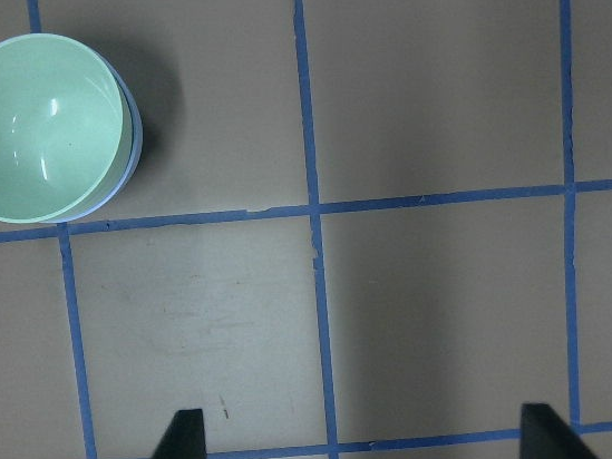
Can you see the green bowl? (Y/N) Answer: Y.
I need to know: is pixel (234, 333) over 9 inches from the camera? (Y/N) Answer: Y.
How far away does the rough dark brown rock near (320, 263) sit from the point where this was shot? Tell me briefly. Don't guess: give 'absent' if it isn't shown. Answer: absent
